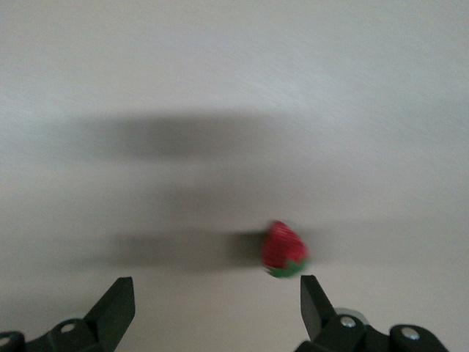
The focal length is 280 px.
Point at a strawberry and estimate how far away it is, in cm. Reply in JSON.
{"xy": [286, 257], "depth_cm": 18.4}
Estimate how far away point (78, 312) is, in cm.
22.3
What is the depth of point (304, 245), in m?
0.191
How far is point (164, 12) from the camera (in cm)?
17.6
